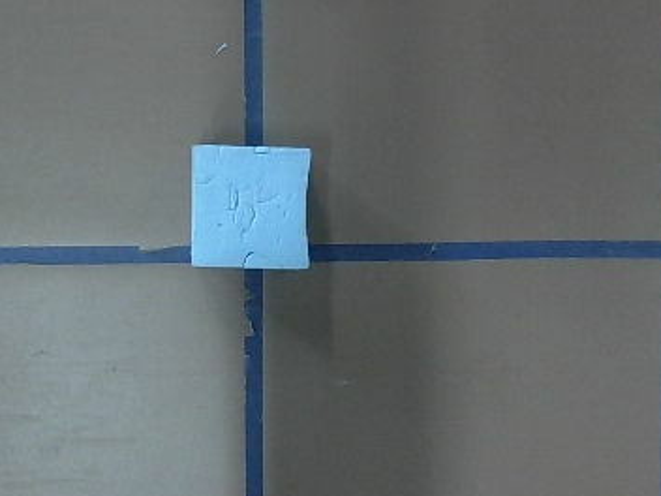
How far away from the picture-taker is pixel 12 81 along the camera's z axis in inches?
18.03

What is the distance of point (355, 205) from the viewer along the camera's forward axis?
1.599ft

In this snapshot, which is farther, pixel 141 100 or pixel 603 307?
pixel 603 307

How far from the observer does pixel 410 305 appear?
0.496m

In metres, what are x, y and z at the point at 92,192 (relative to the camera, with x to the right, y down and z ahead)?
(-0.130, -0.030, 0.469)

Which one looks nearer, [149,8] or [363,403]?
[149,8]

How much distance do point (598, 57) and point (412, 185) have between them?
0.125 m

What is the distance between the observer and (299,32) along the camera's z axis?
0.476 meters

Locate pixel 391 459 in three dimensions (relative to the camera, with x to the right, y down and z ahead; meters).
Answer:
(0.034, 0.119, 0.502)

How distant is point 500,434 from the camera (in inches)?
20.02

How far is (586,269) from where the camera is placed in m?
0.507

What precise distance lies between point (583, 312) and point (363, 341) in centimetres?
12.5

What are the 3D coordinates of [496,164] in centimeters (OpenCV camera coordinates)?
(9.2, -4.7, 49.5)

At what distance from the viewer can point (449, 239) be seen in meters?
0.495

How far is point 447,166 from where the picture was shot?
492 millimetres

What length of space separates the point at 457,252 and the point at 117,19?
0.228 m

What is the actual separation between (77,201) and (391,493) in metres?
0.241

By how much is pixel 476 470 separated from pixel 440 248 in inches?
5.05

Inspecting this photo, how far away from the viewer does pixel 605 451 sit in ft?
1.697

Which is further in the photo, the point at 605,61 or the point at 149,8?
the point at 605,61

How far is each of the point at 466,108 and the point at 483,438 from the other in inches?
7.35
